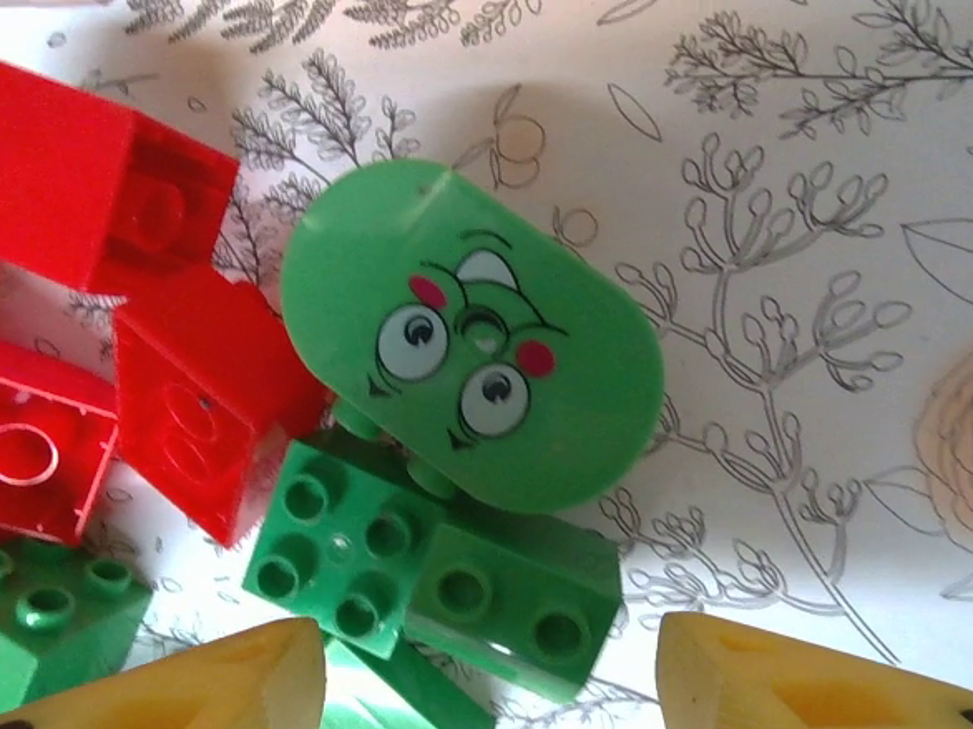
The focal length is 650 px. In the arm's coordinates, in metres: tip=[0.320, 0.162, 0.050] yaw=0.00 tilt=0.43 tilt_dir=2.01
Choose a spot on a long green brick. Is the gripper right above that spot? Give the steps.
Long green brick: at (512, 606)
Spot straight below the gripper: (497, 631)
Gap right in the picture ≈ 0.002 m
Gap up in the picture ≈ 0.003 m
Picture right, in the arm's axes = (cos(yaw), sin(yaw)) = (cos(0.00), sin(0.00)) = (1.000, 0.000)
Picture up, in the arm's axes = (-sin(yaw), cos(yaw)) = (0.000, 1.000)
Move = gap right · picture right + gap up · picture up = 0.002 · (1.000, 0.000) + 0.003 · (0.000, 1.000) = (0.002, 0.003) m
New position = tip + move = (0.320, 0.162) + (0.002, 0.003) = (0.322, 0.165) m
Distance to move = √(0.002² + 0.003²) = 0.004 m
Lined up (within 0.02 m)? 0.004 < 0.02, so yes
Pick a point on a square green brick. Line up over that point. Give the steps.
Square green brick: at (347, 557)
Spot straight below the gripper: (497, 631)
Gap right in the picture ≈ -0.029 m
Gap up in the picture ≈ 0.006 m
Picture right, in the arm's axes = (cos(yaw), sin(yaw)) = (cos(0.00), sin(0.00)) = (1.000, 0.000)
Picture up, in the arm's axes = (-sin(yaw), cos(yaw)) = (0.000, 1.000)
Move = gap right · picture right + gap up · picture up = -0.029 · (1.000, 0.000) + 0.006 · (0.000, 1.000) = (-0.029, 0.006) m
New position = tip + move = (0.320, 0.162) + (-0.029, 0.006) = (0.291, 0.168) m
Distance to move = √((-0.029)² + 0.006²) = 0.030 m
Already lined up (within 0.02 m)? 0.030 ≥ 0.02, so no
